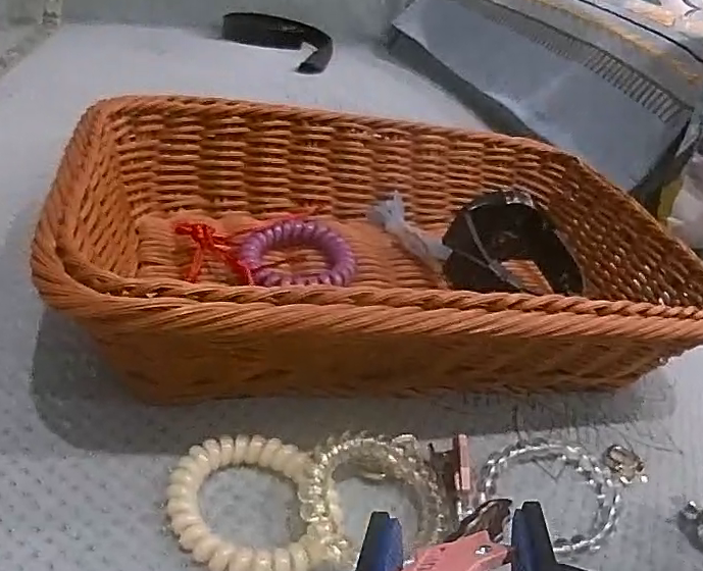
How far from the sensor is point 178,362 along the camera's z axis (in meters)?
0.195

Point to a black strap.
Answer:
[277, 31]

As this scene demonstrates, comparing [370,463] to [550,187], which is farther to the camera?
[550,187]

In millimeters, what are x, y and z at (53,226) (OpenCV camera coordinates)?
(-97, -21, 187)

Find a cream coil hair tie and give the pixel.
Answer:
[246, 516]

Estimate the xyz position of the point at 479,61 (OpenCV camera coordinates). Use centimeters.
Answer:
(17.5, -33.2, 86.8)

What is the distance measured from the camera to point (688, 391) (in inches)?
11.81

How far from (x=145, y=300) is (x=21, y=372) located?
0.303ft

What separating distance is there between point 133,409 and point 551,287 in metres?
0.206

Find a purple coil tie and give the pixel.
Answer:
[297,251]

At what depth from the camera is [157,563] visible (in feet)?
0.530

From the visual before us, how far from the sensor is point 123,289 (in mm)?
166

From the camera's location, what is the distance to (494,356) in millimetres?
229

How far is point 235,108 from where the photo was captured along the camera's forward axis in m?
0.318

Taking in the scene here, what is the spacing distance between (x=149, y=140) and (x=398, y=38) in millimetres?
905

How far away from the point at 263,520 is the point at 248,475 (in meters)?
0.019

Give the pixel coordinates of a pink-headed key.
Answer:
[443, 567]

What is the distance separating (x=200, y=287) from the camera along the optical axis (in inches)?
6.75

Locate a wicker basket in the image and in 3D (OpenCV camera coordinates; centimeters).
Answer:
(358, 332), at (0.2, 1.3, 18.0)

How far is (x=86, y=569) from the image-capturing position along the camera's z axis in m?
0.154

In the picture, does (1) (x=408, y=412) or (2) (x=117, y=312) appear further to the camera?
(1) (x=408, y=412)

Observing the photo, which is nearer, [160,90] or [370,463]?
[370,463]
